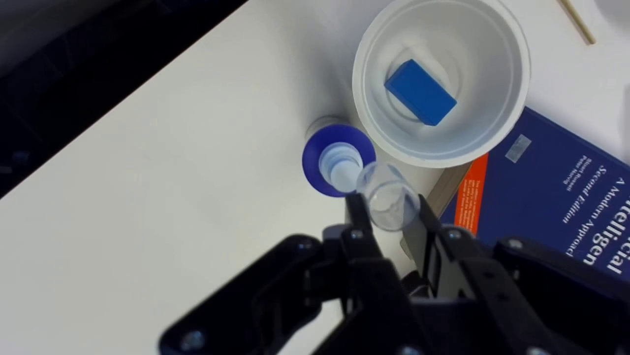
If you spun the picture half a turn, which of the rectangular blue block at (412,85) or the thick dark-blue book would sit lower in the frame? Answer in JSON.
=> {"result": "the rectangular blue block"}
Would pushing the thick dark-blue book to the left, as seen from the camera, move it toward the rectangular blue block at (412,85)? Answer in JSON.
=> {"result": "yes"}
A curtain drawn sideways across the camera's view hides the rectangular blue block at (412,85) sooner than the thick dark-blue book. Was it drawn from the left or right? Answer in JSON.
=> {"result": "left"}
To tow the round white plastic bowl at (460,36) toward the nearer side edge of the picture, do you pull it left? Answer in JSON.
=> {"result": "no"}
